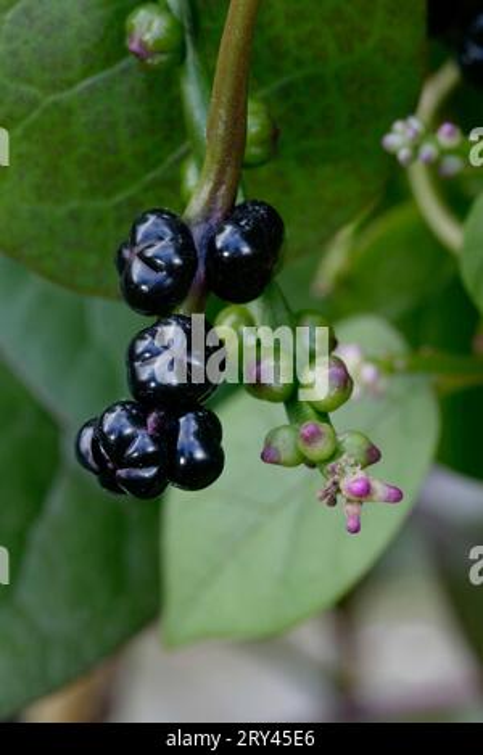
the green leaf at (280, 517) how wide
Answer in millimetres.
Around 23 mm, I'd say.
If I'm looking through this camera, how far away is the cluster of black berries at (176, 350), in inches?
It's roughly 6.4 in from the lens.
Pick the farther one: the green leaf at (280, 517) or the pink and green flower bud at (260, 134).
My answer is the green leaf.
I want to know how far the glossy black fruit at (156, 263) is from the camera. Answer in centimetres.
That's 16.7 cm.
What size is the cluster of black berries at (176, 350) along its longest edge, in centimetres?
That's around 2.3 cm.
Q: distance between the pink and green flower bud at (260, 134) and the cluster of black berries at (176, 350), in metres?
~0.029 m
